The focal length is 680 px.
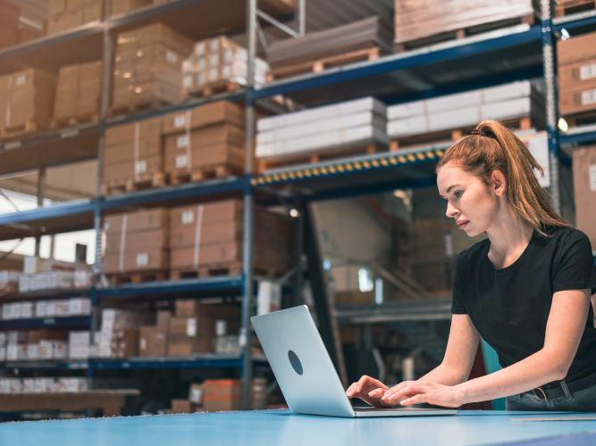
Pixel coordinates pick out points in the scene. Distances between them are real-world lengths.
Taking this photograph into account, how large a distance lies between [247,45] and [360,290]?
8424 millimetres

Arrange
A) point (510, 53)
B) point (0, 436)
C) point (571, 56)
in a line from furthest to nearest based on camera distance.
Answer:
1. point (510, 53)
2. point (571, 56)
3. point (0, 436)

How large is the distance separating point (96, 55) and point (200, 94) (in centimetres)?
277

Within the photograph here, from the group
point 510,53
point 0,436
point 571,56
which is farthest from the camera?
point 510,53

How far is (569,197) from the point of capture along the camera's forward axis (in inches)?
243

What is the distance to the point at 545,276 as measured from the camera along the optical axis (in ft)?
6.91

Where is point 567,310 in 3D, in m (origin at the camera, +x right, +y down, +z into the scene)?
(0.78, 0.25, 1.98)

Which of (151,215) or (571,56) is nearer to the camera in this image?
(571,56)

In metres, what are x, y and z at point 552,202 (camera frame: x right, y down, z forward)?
(1.81, -0.14, 4.86)

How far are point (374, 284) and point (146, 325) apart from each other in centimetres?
782

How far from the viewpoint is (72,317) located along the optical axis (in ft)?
27.1

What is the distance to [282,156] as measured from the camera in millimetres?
6862

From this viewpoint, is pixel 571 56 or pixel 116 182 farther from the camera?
pixel 116 182

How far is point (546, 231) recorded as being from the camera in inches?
87.7

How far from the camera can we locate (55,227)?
1027cm

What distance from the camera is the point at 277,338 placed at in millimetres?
1983

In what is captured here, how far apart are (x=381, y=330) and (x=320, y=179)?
6.90 meters

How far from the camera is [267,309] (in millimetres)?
6729

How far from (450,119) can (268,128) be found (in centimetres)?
194

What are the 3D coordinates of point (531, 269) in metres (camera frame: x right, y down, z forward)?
(0.74, 0.15, 2.16)

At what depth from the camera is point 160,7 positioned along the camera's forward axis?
7831 millimetres

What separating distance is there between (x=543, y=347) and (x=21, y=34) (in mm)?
9886
